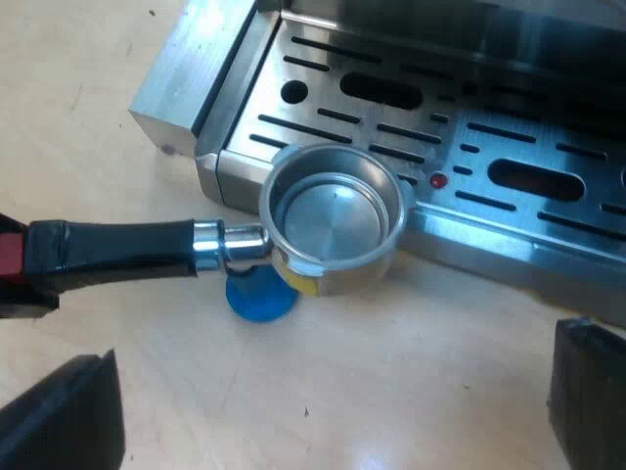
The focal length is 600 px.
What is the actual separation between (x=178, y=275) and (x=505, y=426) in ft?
0.727

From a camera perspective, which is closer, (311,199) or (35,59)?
(311,199)

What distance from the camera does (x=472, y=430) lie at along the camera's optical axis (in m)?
0.367

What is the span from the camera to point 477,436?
36.6 cm

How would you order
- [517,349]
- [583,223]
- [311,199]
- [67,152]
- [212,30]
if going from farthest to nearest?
[67,152], [212,30], [517,349], [583,223], [311,199]

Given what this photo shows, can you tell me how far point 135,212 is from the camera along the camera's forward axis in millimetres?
448

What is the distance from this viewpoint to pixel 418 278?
0.405 m

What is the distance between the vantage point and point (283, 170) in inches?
11.19

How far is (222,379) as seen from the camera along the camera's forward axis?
1.302 feet

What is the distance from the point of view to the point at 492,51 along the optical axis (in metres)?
0.383

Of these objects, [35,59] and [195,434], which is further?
[35,59]

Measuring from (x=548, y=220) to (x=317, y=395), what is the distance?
0.583 ft

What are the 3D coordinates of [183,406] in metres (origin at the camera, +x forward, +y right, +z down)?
(0.394, -0.091, 0.105)

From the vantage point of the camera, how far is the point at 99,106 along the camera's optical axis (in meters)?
0.485

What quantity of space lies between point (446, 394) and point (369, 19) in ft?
0.812

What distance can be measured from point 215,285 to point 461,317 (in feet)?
0.556

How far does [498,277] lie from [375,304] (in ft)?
0.268

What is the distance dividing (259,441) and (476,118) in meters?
0.245

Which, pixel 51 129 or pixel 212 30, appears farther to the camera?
pixel 51 129

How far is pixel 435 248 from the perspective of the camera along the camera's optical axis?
0.374 m

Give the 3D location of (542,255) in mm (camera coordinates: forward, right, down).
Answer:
(344, 126, 5)

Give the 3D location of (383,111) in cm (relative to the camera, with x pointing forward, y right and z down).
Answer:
(38.5, 4.0, -8.7)

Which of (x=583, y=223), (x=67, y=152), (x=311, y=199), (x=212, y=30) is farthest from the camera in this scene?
(x=67, y=152)
